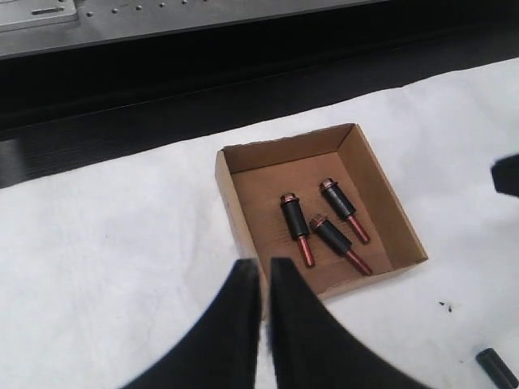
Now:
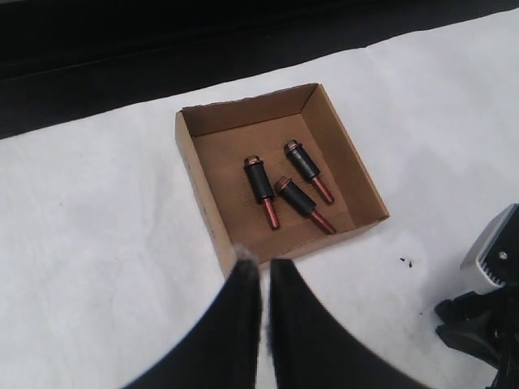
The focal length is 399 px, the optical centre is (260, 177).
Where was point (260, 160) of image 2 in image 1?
[296, 197]
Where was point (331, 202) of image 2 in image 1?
[367, 241]
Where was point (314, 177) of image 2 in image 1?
[349, 215]
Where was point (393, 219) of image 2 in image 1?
[432, 261]
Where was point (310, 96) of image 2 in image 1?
[347, 136]
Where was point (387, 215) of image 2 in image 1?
[425, 258]
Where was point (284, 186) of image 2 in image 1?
[319, 224]
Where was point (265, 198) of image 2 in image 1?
[300, 236]
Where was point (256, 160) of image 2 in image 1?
[292, 197]
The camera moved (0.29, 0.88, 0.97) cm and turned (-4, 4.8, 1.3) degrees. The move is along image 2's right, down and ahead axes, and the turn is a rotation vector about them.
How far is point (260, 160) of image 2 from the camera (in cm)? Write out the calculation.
Same point in image 1: (296, 197)
Lens distortion: small
Without the rotation = (296, 197) rotated by (4, -4.8, -1.3) degrees = (263, 169)
Parallax in y = 169 - 160 = 9 px, too small to triangulate
Depth ≈ 38.8 cm
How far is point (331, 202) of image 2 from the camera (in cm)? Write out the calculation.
Same point in image 1: (367, 241)
Lens distortion: small
Without the rotation = (367, 241) rotated by (4, -4.8, -1.3) degrees = (332, 210)
Parallax in y = 210 - 202 = 8 px, too small to triangulate
Depth ≈ 39.7 cm
